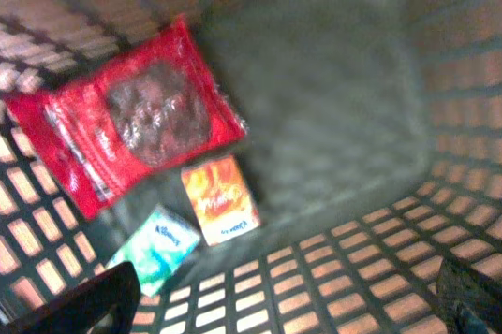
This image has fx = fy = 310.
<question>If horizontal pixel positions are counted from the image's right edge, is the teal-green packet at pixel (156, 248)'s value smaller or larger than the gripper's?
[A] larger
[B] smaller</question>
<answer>[A]</answer>
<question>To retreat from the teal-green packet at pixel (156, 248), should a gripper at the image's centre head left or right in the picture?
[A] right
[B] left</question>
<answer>[A]</answer>
